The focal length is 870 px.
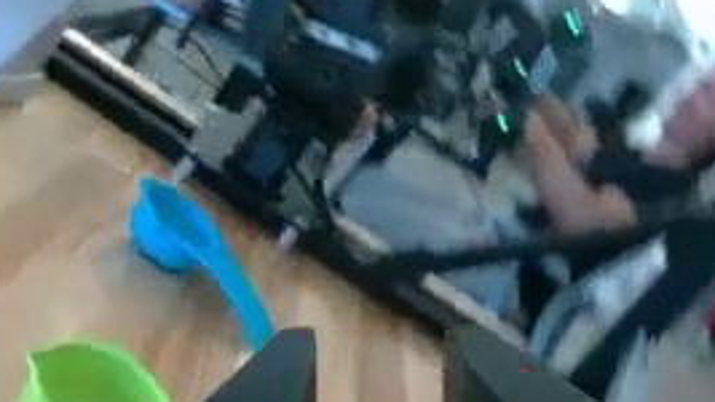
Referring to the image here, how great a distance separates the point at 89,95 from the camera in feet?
2.444

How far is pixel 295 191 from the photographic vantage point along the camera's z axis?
0.789 meters

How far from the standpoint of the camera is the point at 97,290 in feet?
1.601

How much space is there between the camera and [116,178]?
0.642m

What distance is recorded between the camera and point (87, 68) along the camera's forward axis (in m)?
0.764

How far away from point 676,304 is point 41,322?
542 millimetres

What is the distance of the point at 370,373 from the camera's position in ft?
2.089

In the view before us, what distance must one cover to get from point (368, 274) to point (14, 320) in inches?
15.82

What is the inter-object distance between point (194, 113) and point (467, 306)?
1.047ft

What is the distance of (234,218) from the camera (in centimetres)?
73.4

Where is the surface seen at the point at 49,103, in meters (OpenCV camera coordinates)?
(-0.249, -0.079, 0.687)

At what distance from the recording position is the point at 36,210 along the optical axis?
0.522 meters

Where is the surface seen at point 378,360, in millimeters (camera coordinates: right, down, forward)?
(15, 122, 665)

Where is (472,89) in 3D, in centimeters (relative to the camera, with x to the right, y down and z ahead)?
(7.9, -7.7, 60.9)

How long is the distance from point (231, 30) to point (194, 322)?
204mm

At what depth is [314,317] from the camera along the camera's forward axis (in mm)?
660
